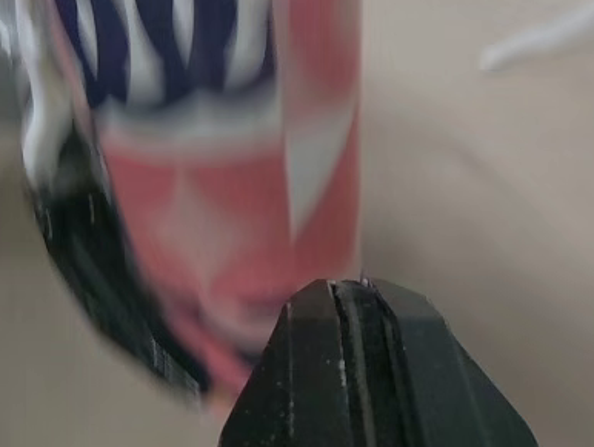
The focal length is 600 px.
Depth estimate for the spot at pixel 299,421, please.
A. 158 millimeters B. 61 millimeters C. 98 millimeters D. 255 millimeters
B. 61 millimeters
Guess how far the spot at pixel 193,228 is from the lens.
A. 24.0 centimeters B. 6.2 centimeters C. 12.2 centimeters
C. 12.2 centimeters
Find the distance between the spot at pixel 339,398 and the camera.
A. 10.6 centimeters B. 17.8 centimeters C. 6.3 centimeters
C. 6.3 centimeters
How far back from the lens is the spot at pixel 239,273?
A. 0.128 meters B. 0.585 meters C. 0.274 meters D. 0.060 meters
A. 0.128 meters
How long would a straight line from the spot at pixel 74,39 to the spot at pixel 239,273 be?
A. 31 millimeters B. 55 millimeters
B. 55 millimeters
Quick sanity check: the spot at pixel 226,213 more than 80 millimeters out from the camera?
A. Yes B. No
A. Yes
